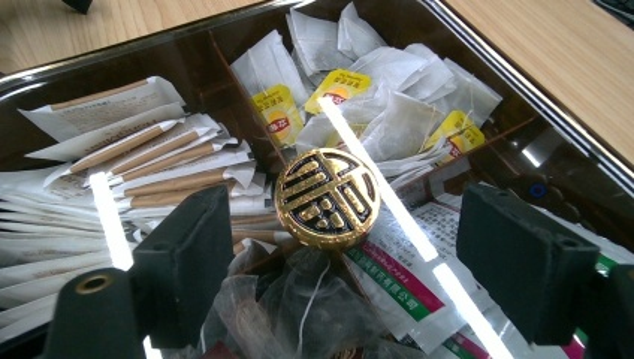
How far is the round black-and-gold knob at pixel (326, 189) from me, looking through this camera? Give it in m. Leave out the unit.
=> 0.103
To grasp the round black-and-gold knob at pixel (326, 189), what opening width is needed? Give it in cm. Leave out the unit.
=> 3.3
